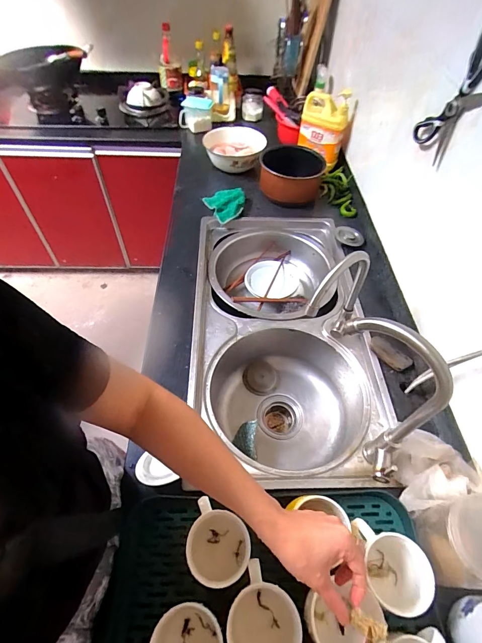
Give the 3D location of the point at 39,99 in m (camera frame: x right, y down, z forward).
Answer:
(-0.815, -0.898, 1.332)

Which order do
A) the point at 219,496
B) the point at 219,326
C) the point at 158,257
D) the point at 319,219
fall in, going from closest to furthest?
the point at 219,496 → the point at 219,326 → the point at 319,219 → the point at 158,257

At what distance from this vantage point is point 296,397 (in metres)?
0.850

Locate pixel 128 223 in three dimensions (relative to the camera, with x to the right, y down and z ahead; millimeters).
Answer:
(-553, -481, 1615)

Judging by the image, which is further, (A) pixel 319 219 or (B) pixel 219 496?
(A) pixel 319 219

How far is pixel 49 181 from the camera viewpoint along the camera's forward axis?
1.344 meters

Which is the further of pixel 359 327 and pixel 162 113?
pixel 162 113

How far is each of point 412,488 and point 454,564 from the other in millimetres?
103

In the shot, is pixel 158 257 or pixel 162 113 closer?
pixel 162 113

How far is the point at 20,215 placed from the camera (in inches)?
58.62

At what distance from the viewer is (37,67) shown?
1.294 meters

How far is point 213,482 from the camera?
358mm

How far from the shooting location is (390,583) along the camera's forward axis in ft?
1.516

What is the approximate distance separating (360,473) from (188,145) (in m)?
1.260

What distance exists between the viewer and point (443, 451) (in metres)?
0.545

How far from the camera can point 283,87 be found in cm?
135.6

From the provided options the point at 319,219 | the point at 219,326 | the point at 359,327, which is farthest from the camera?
the point at 319,219

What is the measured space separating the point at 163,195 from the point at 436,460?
1.433 meters

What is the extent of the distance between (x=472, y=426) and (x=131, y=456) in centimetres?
57.8

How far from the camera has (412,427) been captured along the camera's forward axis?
1.571 ft

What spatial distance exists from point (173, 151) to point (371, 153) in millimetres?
739

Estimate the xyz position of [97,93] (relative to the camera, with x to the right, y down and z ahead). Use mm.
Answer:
(-606, -966, 1391)
